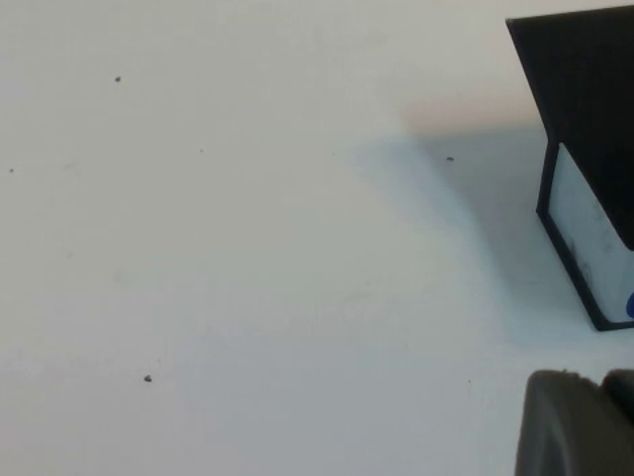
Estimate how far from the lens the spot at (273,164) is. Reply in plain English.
Somewhere near 0.367 meters.
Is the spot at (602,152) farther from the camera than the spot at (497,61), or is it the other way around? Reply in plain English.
The spot at (497,61) is further away.
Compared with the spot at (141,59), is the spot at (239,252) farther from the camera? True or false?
False.
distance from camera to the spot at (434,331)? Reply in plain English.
Approximately 0.299 meters.
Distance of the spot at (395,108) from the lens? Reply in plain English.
It's 0.393 meters away.
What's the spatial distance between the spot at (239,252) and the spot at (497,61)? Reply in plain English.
My estimate is 0.175 meters.
